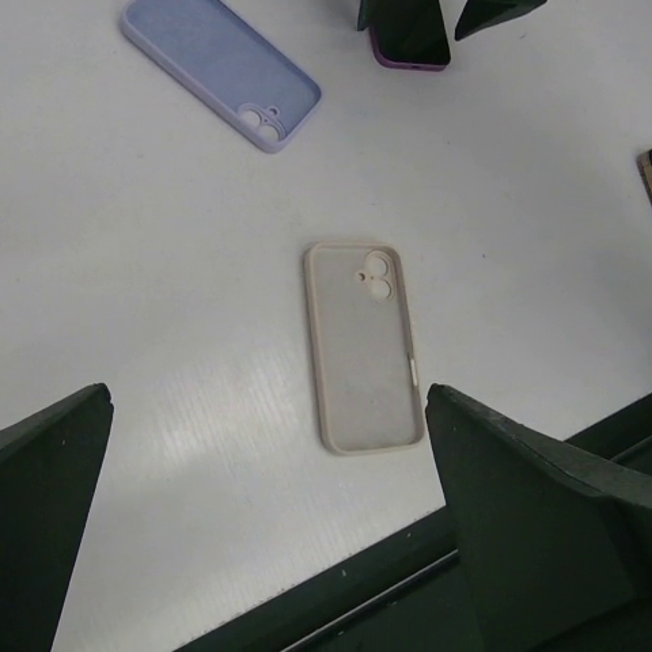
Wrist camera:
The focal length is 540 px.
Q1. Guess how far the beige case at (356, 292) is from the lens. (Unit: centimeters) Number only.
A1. 39

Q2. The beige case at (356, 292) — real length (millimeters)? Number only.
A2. 152

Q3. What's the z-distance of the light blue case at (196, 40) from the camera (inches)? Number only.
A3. 16

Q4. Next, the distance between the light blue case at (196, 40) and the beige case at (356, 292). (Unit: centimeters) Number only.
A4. 22

